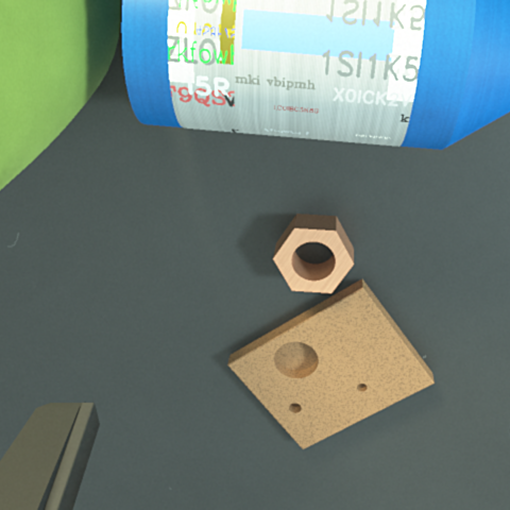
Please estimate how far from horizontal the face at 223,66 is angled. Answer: 6 deg
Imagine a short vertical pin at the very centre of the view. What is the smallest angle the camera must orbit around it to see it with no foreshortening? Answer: 62 deg
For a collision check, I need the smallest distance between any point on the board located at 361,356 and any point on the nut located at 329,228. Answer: 1 centimeter
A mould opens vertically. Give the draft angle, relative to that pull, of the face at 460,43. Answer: 76 deg
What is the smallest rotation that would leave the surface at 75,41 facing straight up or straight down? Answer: 88 deg
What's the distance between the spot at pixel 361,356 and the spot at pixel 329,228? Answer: 8 centimeters
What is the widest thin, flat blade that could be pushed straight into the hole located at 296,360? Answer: 2 centimeters
